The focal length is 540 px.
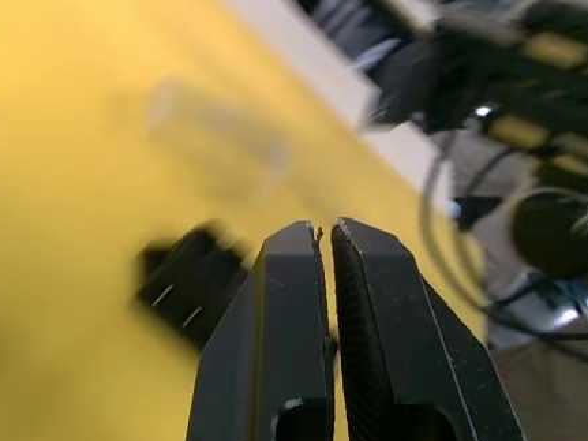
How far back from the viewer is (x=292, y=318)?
0.220 ft

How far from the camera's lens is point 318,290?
72 mm

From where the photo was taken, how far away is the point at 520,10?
21.5 cm

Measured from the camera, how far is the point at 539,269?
392 millimetres

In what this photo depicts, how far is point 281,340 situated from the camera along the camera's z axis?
2.54 inches

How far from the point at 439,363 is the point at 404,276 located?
0.014 metres

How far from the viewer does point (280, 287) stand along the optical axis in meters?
0.072

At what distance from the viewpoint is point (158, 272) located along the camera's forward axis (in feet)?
0.760

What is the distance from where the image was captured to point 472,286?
0.474 m

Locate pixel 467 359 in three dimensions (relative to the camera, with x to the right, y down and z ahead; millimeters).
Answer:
(21, 17, 66)

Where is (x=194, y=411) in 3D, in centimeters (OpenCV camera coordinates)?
(-1.2, 2.2, 6.2)

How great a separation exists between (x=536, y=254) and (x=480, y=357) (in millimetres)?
351

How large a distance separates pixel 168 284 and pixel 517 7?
0.185 meters

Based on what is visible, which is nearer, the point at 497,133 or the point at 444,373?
the point at 444,373

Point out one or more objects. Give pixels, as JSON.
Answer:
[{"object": "clear cover", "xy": [221, 133]}]
